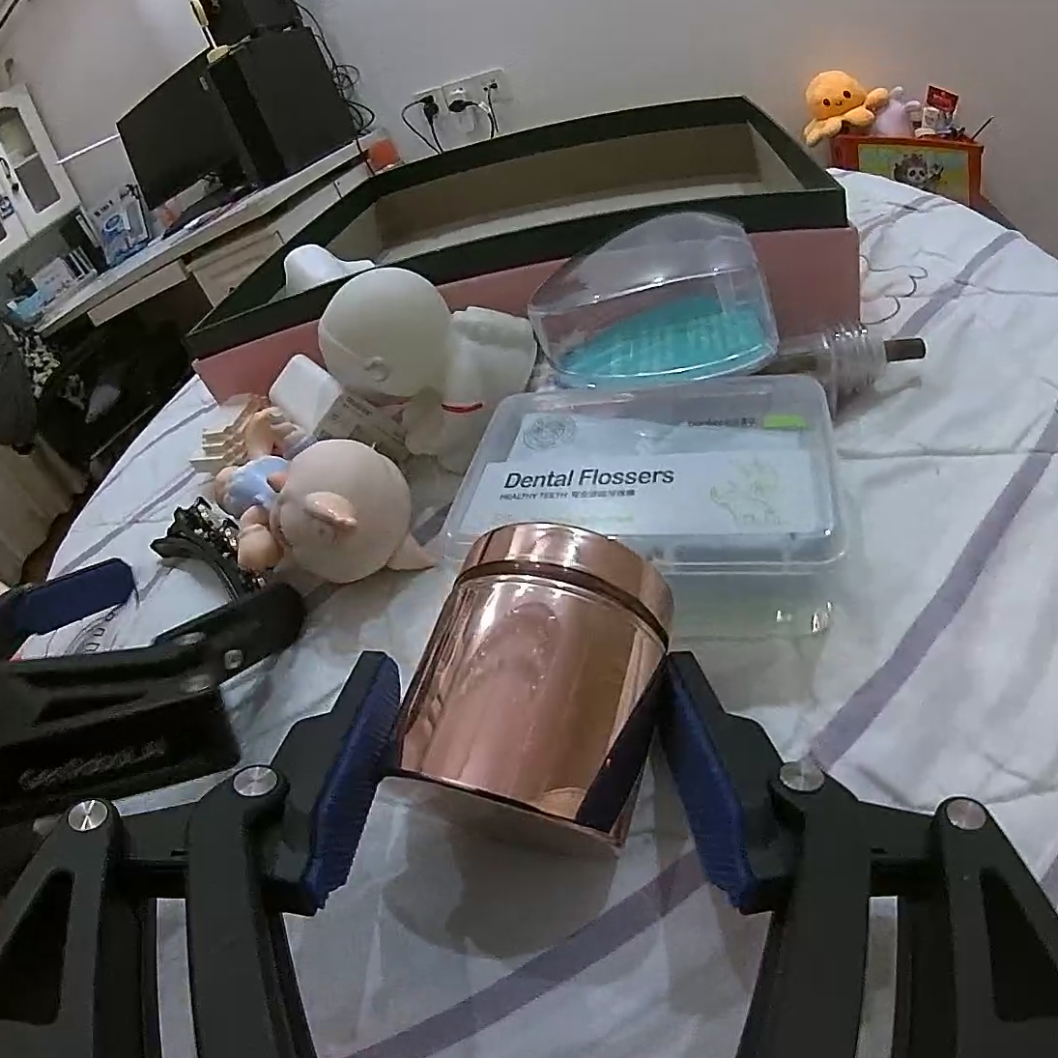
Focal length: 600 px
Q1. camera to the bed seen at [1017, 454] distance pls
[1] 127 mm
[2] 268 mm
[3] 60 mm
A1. [1]

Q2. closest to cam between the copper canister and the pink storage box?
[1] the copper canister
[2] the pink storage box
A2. [1]

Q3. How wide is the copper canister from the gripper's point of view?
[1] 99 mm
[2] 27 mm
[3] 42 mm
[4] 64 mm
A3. [3]

